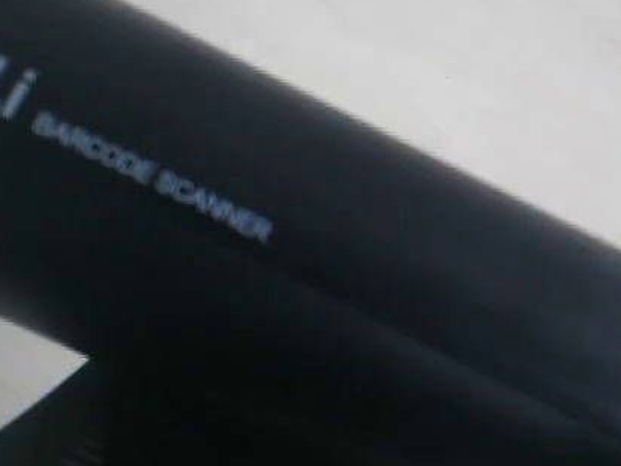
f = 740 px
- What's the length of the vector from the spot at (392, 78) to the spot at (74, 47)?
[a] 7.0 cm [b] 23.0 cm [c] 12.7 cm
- b
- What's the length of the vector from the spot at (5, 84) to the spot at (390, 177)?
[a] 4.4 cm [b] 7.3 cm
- a
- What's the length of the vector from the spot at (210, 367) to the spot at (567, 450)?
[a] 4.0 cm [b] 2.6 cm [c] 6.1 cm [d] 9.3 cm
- a
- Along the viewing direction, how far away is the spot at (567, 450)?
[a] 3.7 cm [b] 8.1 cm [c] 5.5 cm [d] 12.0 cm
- b
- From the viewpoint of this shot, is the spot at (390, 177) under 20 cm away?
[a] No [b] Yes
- b
